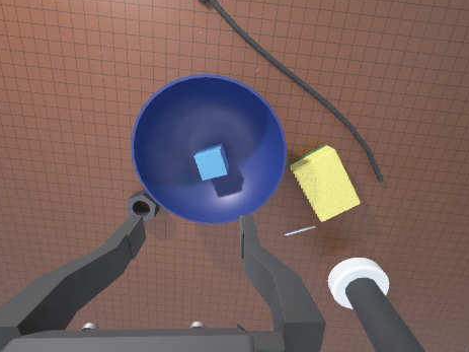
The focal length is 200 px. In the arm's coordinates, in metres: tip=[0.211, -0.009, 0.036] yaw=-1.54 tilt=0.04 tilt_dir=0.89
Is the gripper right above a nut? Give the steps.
Nut: pixel (141, 209)
Where the gripper would land: (212, 170)
Error right in the picture: about -0.113 m
Error up in the picture: about -0.075 m
Picture right, in the arm's axes = (cos(yaw), sin(yaw)) = (cos(-1.54), sin(-1.54)) = (0.031, -1.000)
Picture up, in the arm's axes = (-sin(yaw), cos(yaw)) = (1.000, 0.031)
Move = error right * picture right + error up * picture up = -0.113 * (0.031, -1.000) + (-0.075) * (1.000, 0.031) = (-0.079, 0.111) m
Target = tip + move = (0.211, -0.009) + (-0.079, 0.111) = (0.132, 0.102) m
Distance to move = sqrt((-0.079)^2 + 0.111^2) = 0.136 m
Lined up (within 0.02 m)? 0.136 >= 0.02, so no
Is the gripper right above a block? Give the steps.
Block: pixel (212, 161)
Where the gripper would land: (212, 170)
Error right in the picture: about -0.001 m
Error up in the picture: about 0.012 m
Picture right, in the arm's axes = (cos(yaw), sin(yaw)) = (cos(-1.54), sin(-1.54)) = (0.031, -1.000)
Picture up, in the arm's axes = (-sin(yaw), cos(yaw)) = (1.000, 0.031)
Move = error right * picture right + error up * picture up = -0.001 * (0.031, -1.000) + 0.012 * (1.000, 0.031) = (0.012, 0.001) m
Target = tip + move = (0.211, -0.009) + (0.012, 0.001) = (0.223, -0.008) m
Distance to move = sqrt(0.012^2 + 0.001^2) = 0.012 m
Lined up (within 0.02 m)? 0.012 < 0.02, so yes
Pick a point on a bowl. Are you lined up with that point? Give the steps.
Bowl: pixel (198, 127)
Where the gripper would land: (212, 170)
Error right in the picture: about -0.024 m
Error up in the picture: about 0.049 m
Picture right, in the arm's axes = (cos(yaw), sin(yaw)) = (cos(-1.54), sin(-1.54)) = (0.031, -1.000)
Picture up, in the arm's axes = (-sin(yaw), cos(yaw)) = (1.000, 0.031)
Move = error right * picture right + error up * picture up = -0.024 * (0.031, -1.000) + 0.049 * (1.000, 0.031) = (0.048, 0.026) m
Target = tip + move = (0.211, -0.009) + (0.048, 0.026) = (0.259, 0.017) m
Distance to move = sqrt(0.048^2 + 0.026^2) = 0.055 m
Lined up (within 0.02 m)? 0.055 >= 0.02, so no
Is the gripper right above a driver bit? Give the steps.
Driver bit: pixel (300, 230)
Where the gripper would land: (212, 170)
Error right in the picture: about 0.128 m
Error up in the picture: about -0.110 m
Picture right, in the arm's axes = (cos(yaw), sin(yaw)) = (cos(-1.54), sin(-1.54)) = (0.031, -1.000)
Picture up, in the arm's axes = (-sin(yaw), cos(yaw)) = (1.000, 0.031)
Move = error right * picture right + error up * picture up = 0.128 * (0.031, -1.000) + (-0.110) * (1.000, 0.031) = (-0.106, -0.131) m
Target = tip + move = (0.211, -0.009) + (-0.106, -0.131) = (0.105, -0.140) m
Distance to move = sqrt((-0.106)^2 + (-0.131)^2) = 0.169 m
Lined up (within 0.02 m)? 0.169 >= 0.02, so no
